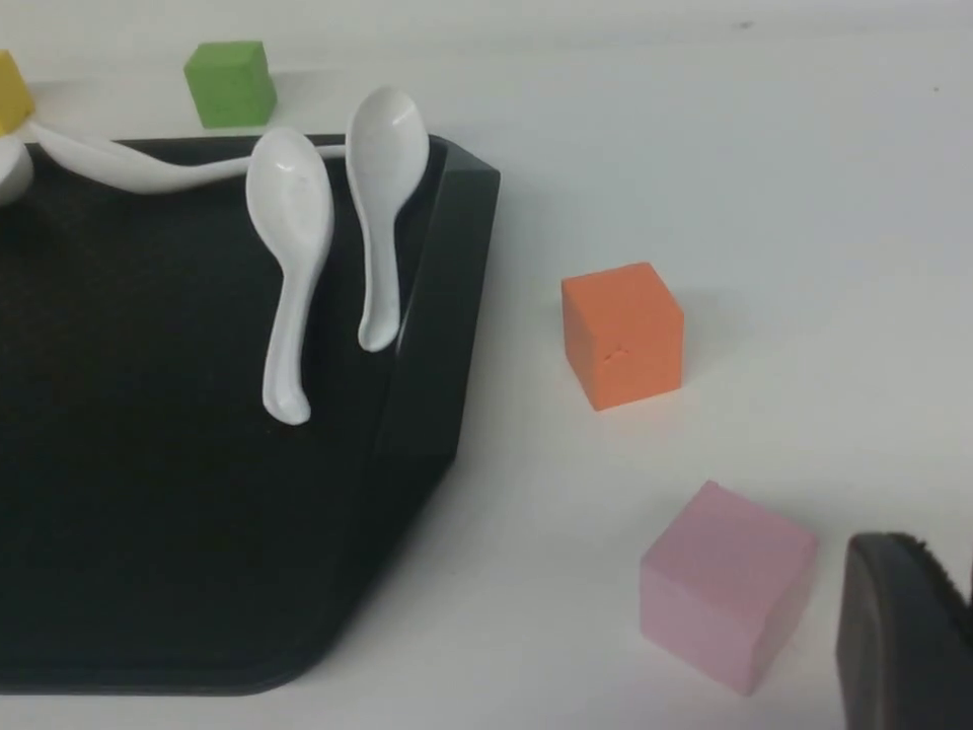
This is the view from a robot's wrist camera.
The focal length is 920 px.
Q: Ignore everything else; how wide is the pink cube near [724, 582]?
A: Maybe 4.4 cm.
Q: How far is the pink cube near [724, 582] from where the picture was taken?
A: Estimated at 22.3 cm.
